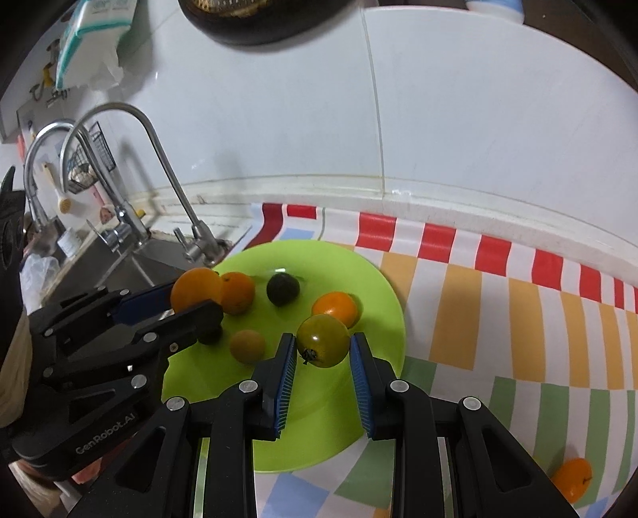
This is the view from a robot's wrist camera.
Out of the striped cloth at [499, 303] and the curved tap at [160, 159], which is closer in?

striped cloth

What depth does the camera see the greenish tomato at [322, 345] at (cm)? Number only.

11

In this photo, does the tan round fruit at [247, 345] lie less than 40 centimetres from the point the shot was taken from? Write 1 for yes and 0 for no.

1

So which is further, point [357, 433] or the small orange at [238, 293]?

small orange at [238, 293]

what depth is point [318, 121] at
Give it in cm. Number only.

24

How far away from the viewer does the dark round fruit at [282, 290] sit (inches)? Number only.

8

